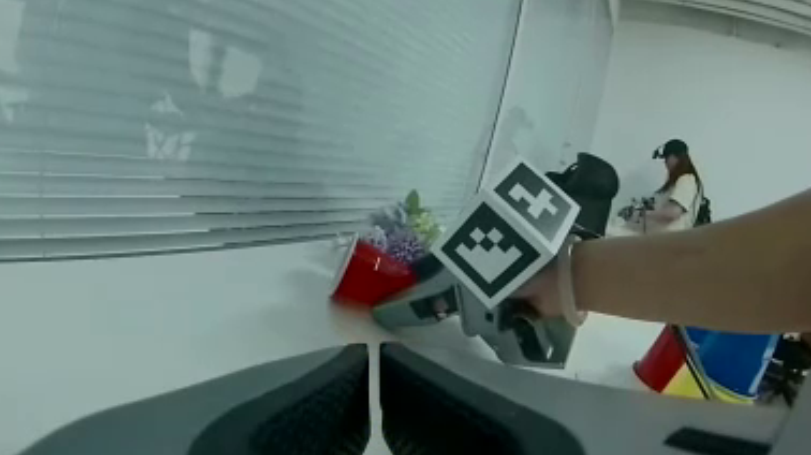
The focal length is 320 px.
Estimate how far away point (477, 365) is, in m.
0.08
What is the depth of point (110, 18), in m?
0.24
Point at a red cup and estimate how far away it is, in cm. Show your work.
Location: (367, 280)
Endpoints: (362, 305), (387, 255)
Apparent span = √((387 - 362)² + (305 - 255)²) = 56 px
True span ≈ 5.8 cm
Distance = focal length × true span / apparent span = 320 × 5.8 / 56 = 33.1 cm
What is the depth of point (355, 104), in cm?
49.3
